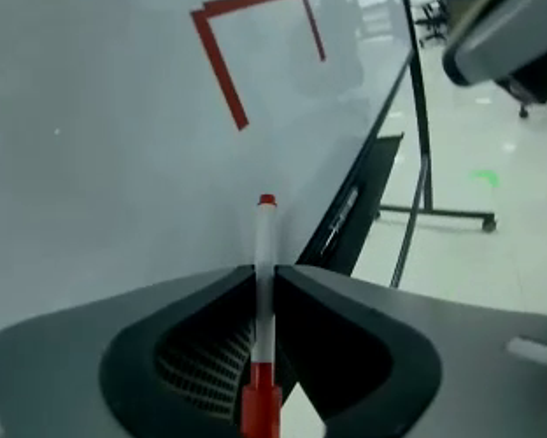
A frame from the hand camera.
| depth at the spot at 90,230 | 10.5 centimetres. |
| lens-to-spot at 74,116 distance | 8.8 centimetres. |
| distance from camera to the spot at 128,97 | 10.3 centimetres. |
| the spot at 395,225 camera distance | 123.7 centimetres. |
| the spot at 130,172 depth estimate | 11.4 centimetres. |
| viewer distance to the spot at 426,39 | 313.0 centimetres. |
